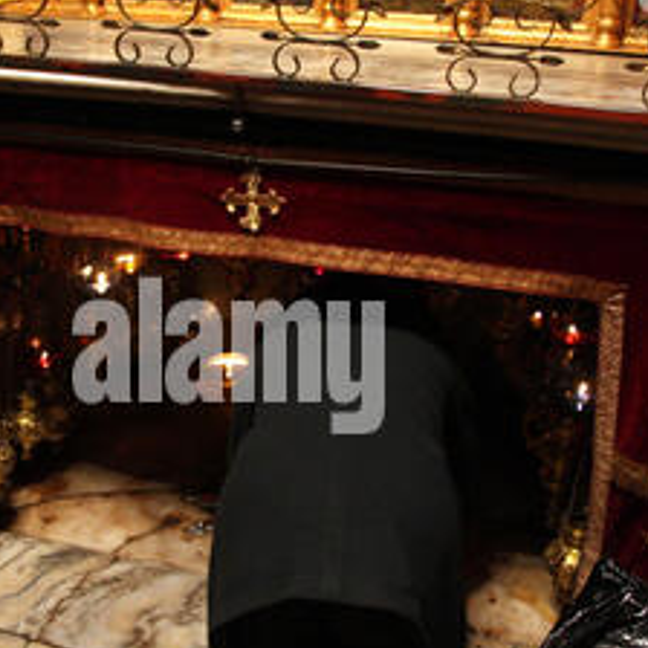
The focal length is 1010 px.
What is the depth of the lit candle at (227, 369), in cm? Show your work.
Endpoints: (210, 367), (252, 367)
True span ~ 15.9 cm
Span in the image = 252 - 210 = 42 px
Depth = focal length * true span / span in the image = 1010 * 15.9 / 42 = 382.4 cm
